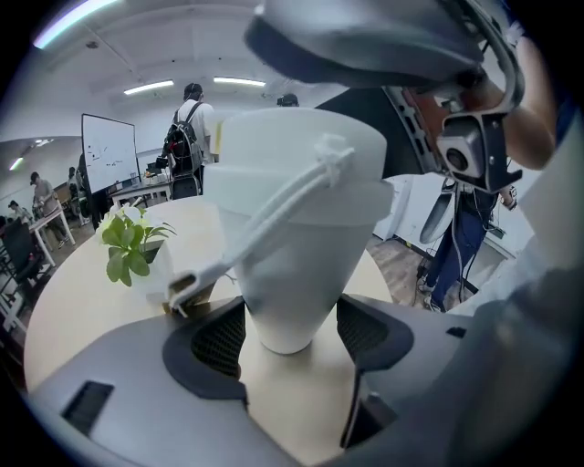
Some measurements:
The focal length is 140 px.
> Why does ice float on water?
Ice floats because it is less dense than liquid water.
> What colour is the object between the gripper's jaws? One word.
White
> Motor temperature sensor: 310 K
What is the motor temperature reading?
The motor temperature reading is 310 K.
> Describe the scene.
A gripper is around a white, tapered container with a strap-like handle, above a pale round-edged table with a small green plant on it. Behind it is a bright room with ceiling lights, a whiteboard, desks and several people, one wearing a backpack.
> what is distance between the carry strap near (274, 212) and the spot near (297, 227)
roughly 0.8cm
> Camera-to-carry strap near (274, 212) range?
roughly 3.5cm
> Estimate how far from the lens pixel (391, 243) is.
roughly 178.8cm
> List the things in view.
There is a white container, a green plant, a pale table, a whiteboard, desks, a backpack, ceiling lights, several people and parts of the gripper.
